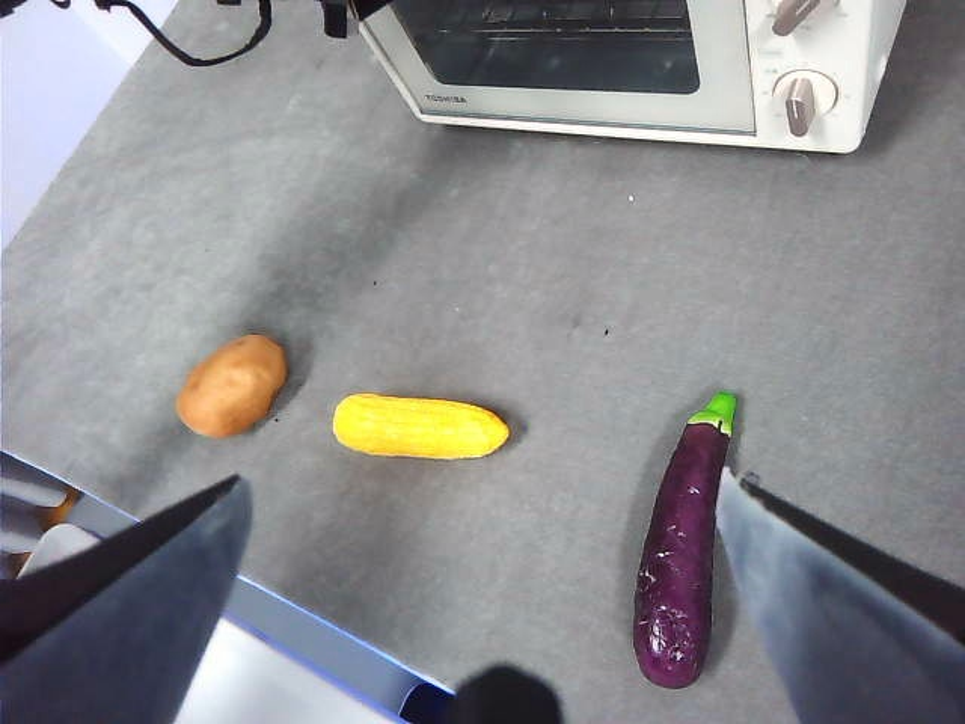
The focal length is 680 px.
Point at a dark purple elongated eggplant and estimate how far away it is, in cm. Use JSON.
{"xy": [688, 534], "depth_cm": 36.8}
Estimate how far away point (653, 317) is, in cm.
47.1
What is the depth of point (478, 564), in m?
0.45
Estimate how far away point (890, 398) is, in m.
0.39
